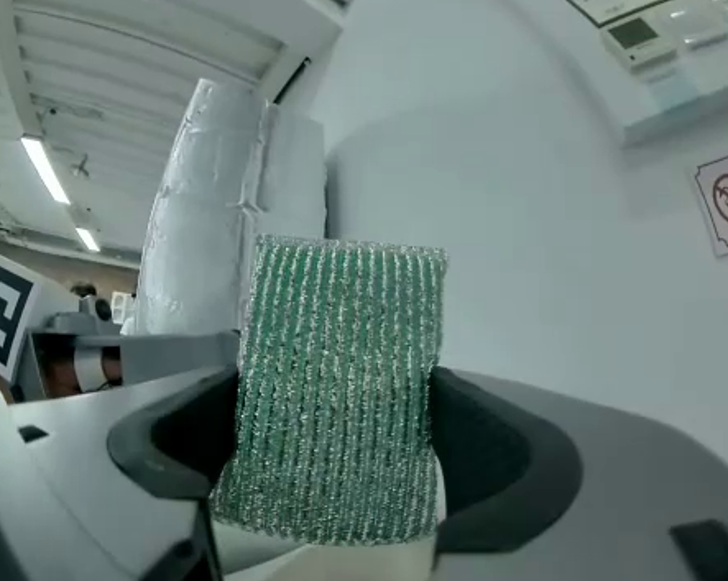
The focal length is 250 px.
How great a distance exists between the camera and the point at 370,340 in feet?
0.303

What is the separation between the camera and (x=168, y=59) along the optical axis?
0.777m

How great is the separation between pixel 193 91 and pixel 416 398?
1.956m

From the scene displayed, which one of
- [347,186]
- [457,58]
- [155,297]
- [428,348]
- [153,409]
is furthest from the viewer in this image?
[347,186]

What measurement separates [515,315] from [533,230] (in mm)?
126

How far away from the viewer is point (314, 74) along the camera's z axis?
33.31 inches

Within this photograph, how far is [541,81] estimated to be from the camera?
0.290 meters

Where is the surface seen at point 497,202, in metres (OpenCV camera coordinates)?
(0.218, -0.133, 0.365)

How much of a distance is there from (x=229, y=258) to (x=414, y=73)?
2.027 feet

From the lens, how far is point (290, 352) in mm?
86

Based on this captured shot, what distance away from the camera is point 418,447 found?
88 millimetres

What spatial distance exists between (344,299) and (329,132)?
2.661ft

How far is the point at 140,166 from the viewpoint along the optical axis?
5.286 feet

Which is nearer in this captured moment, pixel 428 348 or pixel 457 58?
pixel 428 348

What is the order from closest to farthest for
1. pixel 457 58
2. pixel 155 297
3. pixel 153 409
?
pixel 153 409 → pixel 155 297 → pixel 457 58

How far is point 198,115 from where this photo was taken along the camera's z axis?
0.362m

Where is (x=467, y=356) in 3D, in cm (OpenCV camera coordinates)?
(16.2, 10.7, 38.7)

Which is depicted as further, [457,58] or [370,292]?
[457,58]

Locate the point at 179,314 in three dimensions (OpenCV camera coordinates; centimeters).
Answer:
(-29.0, 4.9, 33.7)

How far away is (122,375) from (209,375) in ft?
0.278

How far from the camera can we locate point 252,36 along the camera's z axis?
803 millimetres

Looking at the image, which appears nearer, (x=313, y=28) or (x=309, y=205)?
(x=309, y=205)

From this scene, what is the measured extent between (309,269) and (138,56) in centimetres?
191.9
